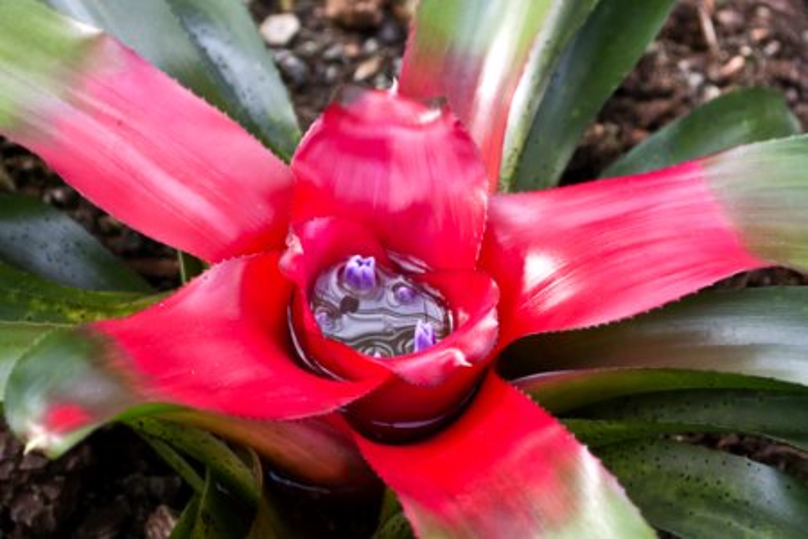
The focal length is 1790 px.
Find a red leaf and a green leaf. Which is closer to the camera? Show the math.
Red leaf: pixel (227, 347), depth ≈ 55.0 cm
Green leaf: pixel (632, 381), depth ≈ 60.6 cm
Comparison: 55.0 < 60.6
Closer to the camera: red leaf
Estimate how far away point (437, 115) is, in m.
0.59
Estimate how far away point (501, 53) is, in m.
0.65
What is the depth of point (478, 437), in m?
0.56
